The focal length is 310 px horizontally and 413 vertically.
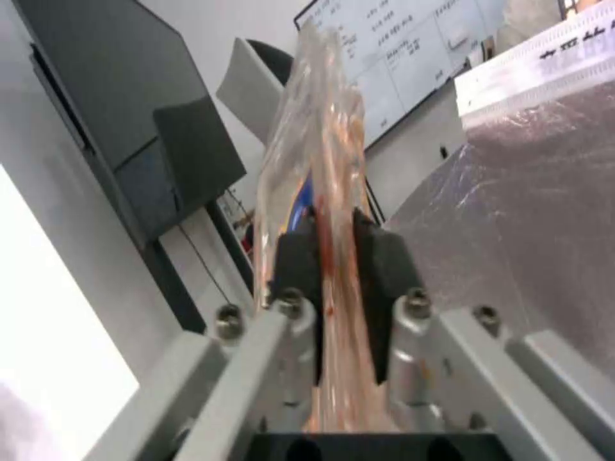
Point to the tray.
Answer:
(321, 147)

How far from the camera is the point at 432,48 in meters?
2.67

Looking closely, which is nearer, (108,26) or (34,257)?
(34,257)

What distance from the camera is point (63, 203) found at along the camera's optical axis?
72.4cm

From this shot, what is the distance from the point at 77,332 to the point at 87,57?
45.7cm

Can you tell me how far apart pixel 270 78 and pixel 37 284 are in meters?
1.04

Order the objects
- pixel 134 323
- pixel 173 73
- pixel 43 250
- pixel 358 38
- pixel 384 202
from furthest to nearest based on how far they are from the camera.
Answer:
pixel 384 202 > pixel 358 38 > pixel 173 73 > pixel 134 323 > pixel 43 250

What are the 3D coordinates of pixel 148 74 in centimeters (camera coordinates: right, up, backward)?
(-46.8, 34.0, -90.5)

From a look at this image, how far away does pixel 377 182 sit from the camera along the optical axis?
9.956 feet

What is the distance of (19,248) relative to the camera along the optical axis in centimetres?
66.2

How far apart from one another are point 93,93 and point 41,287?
1.114 ft

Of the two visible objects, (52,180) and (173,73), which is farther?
(173,73)

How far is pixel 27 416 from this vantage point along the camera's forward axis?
0.74 m

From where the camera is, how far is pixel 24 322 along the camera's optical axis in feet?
2.29

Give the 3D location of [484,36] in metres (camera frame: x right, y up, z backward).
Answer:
(1.488, 1.235, -2.647)

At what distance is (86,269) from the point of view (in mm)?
714

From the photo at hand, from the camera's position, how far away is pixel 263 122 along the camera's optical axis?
1.68 meters

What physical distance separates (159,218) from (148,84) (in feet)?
1.26
